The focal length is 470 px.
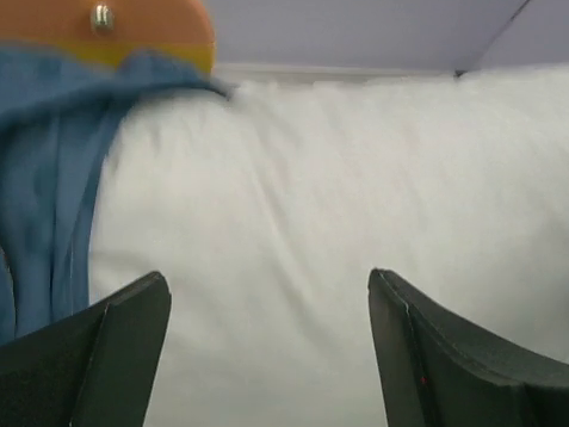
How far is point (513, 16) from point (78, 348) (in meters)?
0.946

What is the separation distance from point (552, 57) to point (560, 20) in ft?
0.198

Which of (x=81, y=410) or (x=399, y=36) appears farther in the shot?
(x=399, y=36)

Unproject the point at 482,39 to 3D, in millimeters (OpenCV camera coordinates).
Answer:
(367, -321, 860)

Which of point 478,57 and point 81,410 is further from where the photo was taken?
point 478,57

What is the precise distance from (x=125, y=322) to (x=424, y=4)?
766mm

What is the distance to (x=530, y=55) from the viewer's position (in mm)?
847

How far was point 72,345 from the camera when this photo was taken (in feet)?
0.280

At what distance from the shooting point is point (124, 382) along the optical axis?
0.350 feet

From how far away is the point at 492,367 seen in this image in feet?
0.232

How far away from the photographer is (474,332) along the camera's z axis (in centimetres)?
9.1

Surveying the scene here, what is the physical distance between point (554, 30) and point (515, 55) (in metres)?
0.079

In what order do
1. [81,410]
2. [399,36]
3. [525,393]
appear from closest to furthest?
[525,393] → [81,410] → [399,36]

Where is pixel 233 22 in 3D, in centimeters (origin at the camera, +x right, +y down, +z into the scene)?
(-7.1, -26.5, 65.1)

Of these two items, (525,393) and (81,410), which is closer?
(525,393)

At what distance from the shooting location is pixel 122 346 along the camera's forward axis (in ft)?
0.344

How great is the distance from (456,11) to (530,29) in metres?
0.177

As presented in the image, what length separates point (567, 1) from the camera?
780mm

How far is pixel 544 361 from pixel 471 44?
0.906 meters

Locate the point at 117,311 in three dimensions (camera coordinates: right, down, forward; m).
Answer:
(-0.037, 0.022, 0.105)

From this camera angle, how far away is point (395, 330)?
113 mm

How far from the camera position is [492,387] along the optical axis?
0.198 ft

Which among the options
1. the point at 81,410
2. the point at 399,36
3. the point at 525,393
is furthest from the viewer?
the point at 399,36
